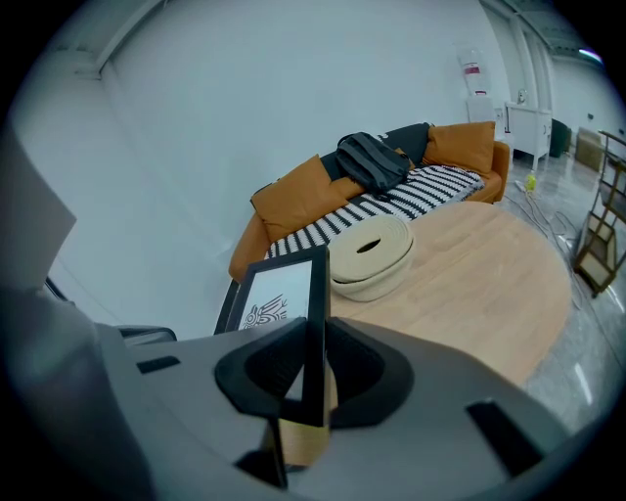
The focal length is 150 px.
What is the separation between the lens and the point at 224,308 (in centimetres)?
110.7

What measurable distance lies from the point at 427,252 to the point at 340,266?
0.795 feet

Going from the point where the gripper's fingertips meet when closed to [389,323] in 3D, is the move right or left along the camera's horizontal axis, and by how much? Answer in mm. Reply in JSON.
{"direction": "right", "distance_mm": 159}

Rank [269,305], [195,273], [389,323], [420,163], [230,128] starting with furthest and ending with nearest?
[195,273] > [420,163] > [230,128] > [389,323] > [269,305]

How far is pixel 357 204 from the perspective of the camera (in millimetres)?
782

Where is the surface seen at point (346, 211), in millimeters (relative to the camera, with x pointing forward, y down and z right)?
(772, -189, 165)

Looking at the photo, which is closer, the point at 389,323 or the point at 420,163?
the point at 389,323

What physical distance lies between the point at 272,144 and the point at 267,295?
103.5 centimetres

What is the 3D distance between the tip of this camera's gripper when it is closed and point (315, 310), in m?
0.017

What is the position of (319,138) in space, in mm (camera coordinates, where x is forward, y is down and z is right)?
(854, -725, 22)

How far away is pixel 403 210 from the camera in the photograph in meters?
0.607

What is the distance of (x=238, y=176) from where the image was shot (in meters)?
0.919

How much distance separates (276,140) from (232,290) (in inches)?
51.69

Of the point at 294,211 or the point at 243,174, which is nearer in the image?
the point at 294,211

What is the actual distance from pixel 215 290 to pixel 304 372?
135.5 cm

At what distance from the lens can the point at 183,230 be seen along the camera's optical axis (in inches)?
40.31

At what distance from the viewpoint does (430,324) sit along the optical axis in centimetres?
22.5

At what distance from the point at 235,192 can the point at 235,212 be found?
0.163 metres

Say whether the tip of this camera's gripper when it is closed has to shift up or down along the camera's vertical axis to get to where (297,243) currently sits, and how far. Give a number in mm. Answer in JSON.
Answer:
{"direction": "up", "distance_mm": 73}

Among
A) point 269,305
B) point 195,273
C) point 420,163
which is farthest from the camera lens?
point 195,273

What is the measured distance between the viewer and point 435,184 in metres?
0.629

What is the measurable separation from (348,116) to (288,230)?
34.07 inches

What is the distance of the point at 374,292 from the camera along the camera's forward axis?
0.301 m

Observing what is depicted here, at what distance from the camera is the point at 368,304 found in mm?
317

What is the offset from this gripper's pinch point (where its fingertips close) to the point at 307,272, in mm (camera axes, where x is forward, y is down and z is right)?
(38, -28, -1)

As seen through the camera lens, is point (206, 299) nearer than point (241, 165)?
No

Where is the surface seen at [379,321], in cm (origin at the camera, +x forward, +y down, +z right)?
(27.9, 15.7, 13.3)
